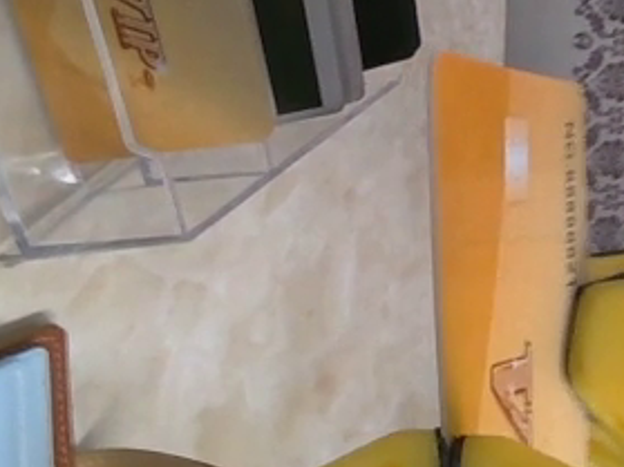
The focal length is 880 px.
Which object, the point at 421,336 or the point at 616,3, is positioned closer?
the point at 421,336

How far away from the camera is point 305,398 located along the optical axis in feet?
1.270

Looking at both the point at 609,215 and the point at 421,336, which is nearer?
the point at 421,336

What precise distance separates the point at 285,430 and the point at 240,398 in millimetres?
42

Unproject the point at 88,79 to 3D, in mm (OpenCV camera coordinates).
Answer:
(-54, -38, 225)

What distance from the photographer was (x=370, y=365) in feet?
1.468

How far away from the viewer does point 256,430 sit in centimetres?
35.3

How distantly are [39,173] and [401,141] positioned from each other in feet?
0.814

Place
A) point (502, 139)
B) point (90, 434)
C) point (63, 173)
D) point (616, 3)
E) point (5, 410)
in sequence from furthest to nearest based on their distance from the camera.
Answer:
point (616, 3)
point (90, 434)
point (63, 173)
point (5, 410)
point (502, 139)

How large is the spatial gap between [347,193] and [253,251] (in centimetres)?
7.9

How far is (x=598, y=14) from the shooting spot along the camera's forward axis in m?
0.629

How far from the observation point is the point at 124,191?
10.61 inches

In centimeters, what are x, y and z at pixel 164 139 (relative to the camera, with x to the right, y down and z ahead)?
(-3.7, -2.4, 23.2)

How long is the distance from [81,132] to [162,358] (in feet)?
0.299

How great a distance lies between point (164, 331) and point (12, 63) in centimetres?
10.3

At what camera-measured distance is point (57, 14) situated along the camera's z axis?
21.7 centimetres

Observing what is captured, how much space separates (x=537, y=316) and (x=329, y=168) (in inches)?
10.93

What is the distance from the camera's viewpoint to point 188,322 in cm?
30.6

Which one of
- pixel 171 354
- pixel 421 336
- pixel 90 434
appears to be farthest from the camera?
pixel 421 336

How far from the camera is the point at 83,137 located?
0.234m

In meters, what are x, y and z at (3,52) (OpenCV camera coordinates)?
(-0.074, -0.045, 0.224)

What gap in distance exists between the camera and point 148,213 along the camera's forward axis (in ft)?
0.923

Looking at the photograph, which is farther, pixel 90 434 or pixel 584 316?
pixel 90 434
